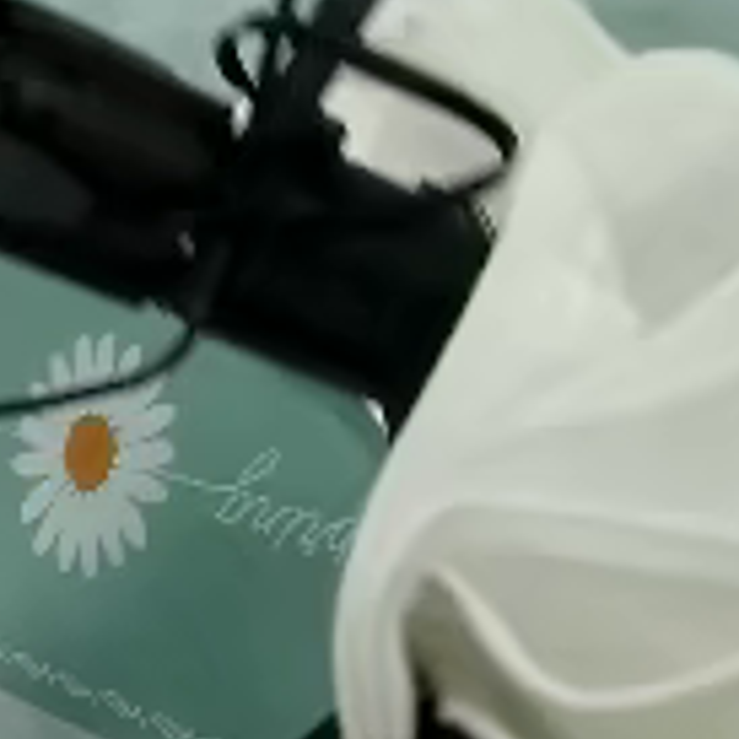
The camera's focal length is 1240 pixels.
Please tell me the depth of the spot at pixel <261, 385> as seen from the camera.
0.550 metres

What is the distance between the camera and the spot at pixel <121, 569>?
0.583 metres

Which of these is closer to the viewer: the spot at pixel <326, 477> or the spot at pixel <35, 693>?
the spot at pixel <326, 477>

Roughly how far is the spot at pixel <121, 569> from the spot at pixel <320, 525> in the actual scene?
0.123 metres

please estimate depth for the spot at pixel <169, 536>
0.568 metres

